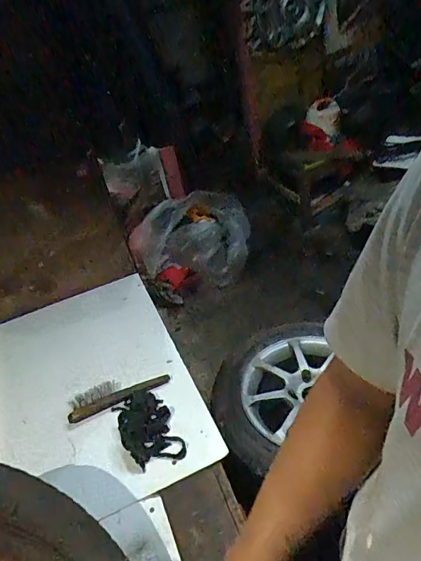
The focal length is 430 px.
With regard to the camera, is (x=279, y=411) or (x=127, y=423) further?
(x=279, y=411)

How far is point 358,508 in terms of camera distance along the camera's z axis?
31.5cm

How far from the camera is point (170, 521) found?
2.197ft

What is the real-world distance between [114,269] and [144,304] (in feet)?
1.197

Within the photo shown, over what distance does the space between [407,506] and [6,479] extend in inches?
18.92

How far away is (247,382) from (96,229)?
0.606 meters

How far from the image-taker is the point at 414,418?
0.763ft

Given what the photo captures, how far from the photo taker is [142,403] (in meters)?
0.832

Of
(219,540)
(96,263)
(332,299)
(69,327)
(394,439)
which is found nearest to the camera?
(394,439)

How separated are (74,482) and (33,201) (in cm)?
51.8

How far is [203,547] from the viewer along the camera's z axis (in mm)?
640

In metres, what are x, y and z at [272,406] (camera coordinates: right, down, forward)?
(0.167, 0.338, 1.142)

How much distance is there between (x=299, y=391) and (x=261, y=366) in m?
0.143

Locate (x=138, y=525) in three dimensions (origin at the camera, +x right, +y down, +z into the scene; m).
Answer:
(-0.113, 0.386, 0.670)

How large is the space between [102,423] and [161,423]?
124 millimetres

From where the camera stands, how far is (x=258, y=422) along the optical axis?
3.687ft

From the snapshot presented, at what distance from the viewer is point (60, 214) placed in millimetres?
950

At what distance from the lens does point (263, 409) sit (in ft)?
3.742

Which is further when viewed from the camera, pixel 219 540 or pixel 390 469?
pixel 219 540

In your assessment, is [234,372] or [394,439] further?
[234,372]

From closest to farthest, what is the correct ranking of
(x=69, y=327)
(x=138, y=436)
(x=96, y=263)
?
(x=138, y=436) → (x=69, y=327) → (x=96, y=263)

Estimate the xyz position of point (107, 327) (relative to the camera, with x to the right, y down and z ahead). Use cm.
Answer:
(-25.9, 11.8, 106.8)

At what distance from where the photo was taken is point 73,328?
105.3cm
